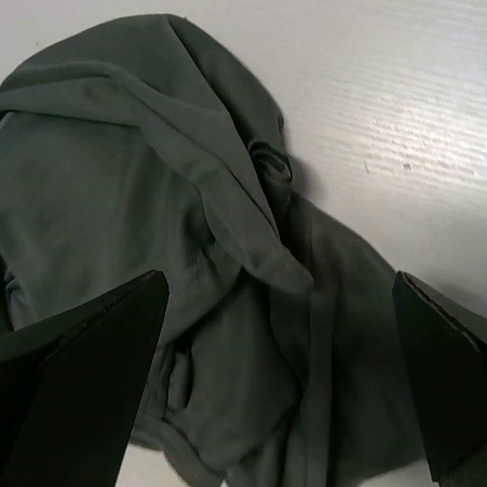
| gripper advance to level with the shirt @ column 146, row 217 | 5.6 centimetres |
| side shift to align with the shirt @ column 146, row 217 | 6.9 centimetres left |
